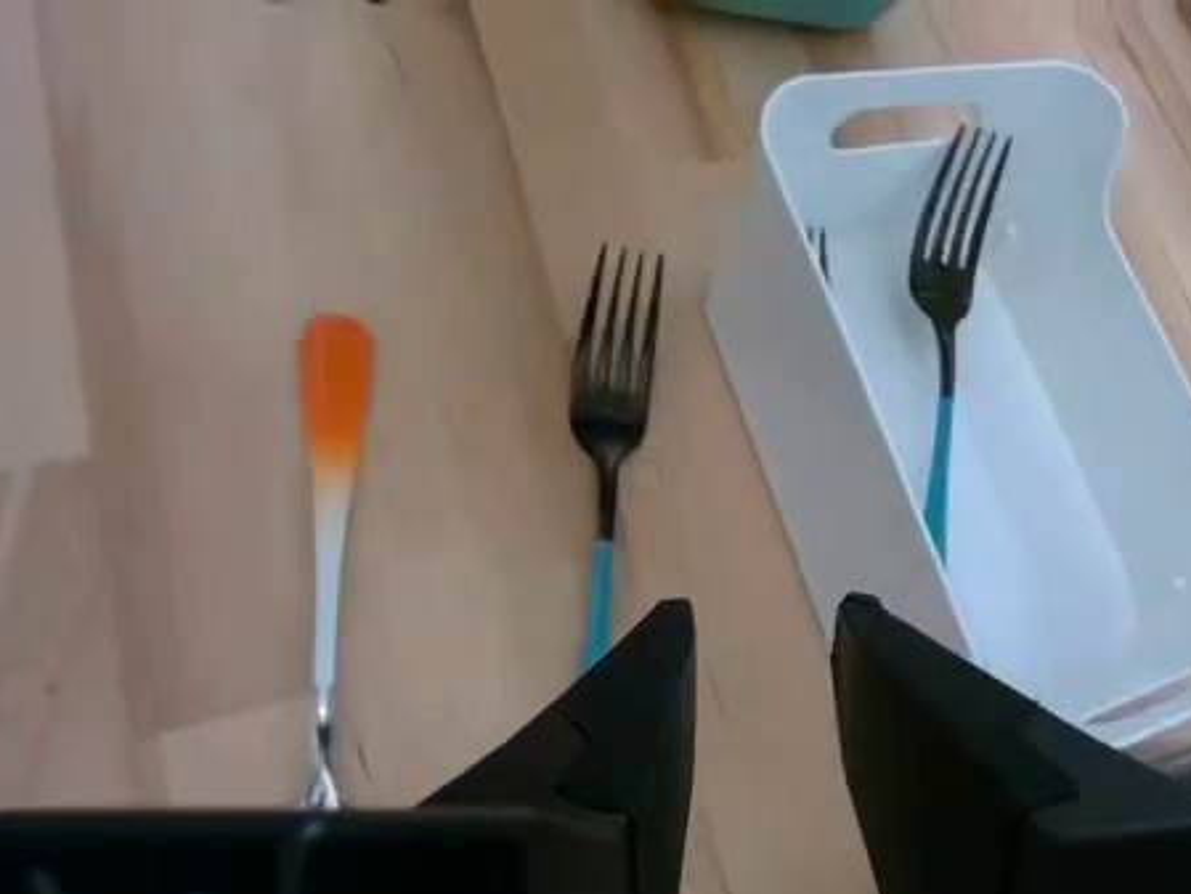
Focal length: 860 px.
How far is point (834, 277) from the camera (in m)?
0.311
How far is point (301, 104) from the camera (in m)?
0.287
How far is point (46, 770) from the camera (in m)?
0.208
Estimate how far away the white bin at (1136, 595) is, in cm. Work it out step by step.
Actual span: about 14.6 cm
Edges: (780, 516), (1155, 316)
Span in the image = sqrt((1155 - 780)^2 + (516 - 316)^2) = 425 px
Distance = focal length * actual span / span in the image = 860 * 14.6 / 425 = 29.5 cm
